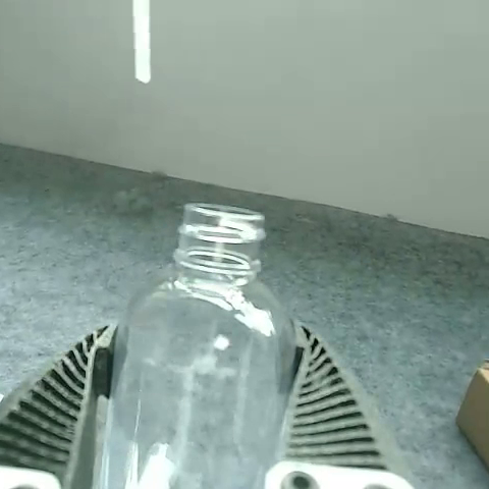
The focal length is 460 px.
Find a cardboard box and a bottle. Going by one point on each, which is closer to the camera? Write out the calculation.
Cardboard box: at (476, 412), depth ≈ 23.3 cm
Bottle: at (204, 356), depth ≈ 10.6 cm
Compare the depths: 10.6 < 23.3
Closer to the camera: bottle
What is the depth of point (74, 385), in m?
0.100
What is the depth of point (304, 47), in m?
0.407
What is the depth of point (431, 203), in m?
0.424
